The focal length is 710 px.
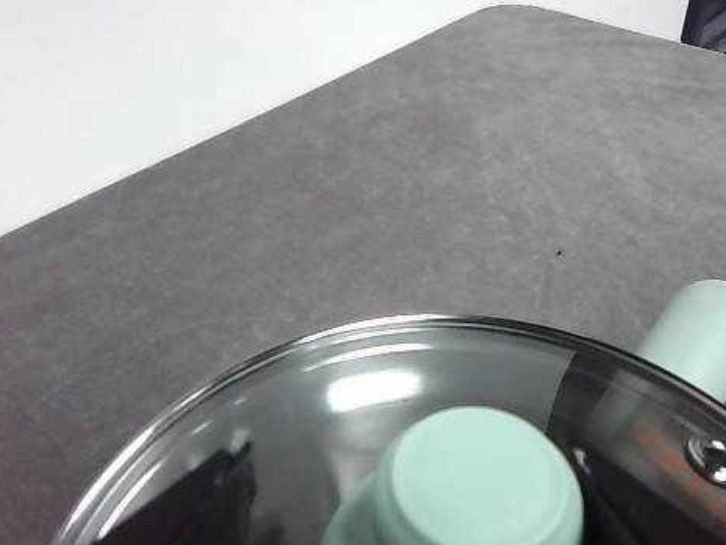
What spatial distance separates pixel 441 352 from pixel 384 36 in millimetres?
536

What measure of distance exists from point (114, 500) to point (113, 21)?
0.398 metres

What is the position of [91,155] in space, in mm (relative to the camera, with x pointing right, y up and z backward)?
(-184, 79, -497)

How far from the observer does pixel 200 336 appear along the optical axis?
1.287 feet

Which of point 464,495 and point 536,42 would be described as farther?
point 536,42

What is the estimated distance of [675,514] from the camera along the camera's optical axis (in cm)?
8.8

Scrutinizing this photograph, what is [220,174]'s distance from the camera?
52.0 cm

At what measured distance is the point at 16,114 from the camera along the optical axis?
0.450 m

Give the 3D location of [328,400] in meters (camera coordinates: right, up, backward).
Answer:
(-0.008, -0.032, -0.175)

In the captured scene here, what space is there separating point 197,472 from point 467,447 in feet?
0.132

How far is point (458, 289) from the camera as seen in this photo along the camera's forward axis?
0.416 meters

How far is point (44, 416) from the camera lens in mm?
353

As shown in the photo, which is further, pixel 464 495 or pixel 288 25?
pixel 288 25

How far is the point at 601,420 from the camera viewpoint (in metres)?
0.163

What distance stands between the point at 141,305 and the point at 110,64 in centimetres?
17.3

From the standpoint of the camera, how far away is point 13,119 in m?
0.450

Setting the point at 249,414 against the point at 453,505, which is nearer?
the point at 453,505

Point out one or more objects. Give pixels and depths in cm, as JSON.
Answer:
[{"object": "lid", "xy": [361, 381], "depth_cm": 17.8}]
